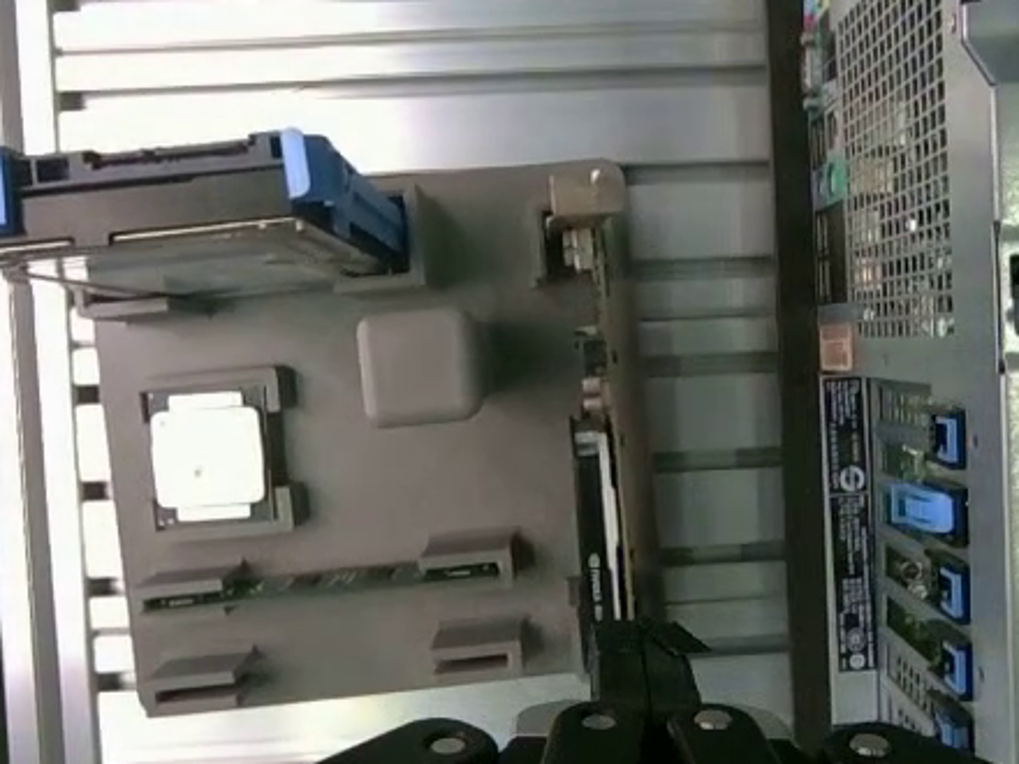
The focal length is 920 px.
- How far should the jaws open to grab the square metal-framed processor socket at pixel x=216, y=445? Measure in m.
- 0.049 m or so.
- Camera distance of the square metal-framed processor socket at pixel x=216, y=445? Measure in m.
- Depth: 0.351 m.
